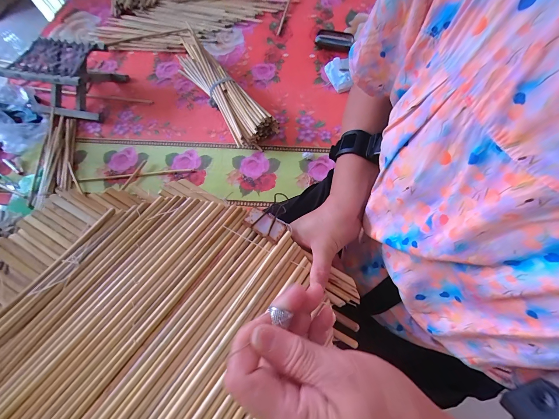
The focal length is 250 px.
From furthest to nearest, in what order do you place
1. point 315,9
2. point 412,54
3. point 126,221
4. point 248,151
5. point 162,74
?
point 315,9
point 162,74
point 248,151
point 126,221
point 412,54

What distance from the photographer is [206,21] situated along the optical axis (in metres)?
1.045

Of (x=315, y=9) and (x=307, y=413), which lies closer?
(x=307, y=413)

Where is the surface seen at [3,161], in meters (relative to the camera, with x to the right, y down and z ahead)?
(-0.944, -0.165, 0.863)

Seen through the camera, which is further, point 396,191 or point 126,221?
point 126,221

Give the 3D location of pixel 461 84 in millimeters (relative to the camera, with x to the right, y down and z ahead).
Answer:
(129, -89, 178)

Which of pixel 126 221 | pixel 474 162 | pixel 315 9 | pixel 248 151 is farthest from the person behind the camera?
pixel 315 9

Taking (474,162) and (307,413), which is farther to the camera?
(474,162)

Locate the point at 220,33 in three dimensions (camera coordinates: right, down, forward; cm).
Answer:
(-24.7, -74.2, 106.3)

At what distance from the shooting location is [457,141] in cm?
18.8

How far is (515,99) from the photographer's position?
0.150m

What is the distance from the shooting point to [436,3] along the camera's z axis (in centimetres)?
19.8

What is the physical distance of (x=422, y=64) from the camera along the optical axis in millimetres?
229

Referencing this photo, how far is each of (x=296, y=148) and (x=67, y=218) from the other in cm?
67.6

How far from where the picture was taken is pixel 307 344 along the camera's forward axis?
148mm

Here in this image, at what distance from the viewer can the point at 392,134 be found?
242 mm

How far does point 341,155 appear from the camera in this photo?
1.084ft

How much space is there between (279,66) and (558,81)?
1.033 metres

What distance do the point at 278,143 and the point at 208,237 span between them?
630 millimetres

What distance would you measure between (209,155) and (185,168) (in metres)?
0.092

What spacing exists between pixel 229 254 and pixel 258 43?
3.503ft

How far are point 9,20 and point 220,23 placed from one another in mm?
1050

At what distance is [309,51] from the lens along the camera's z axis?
105.4cm
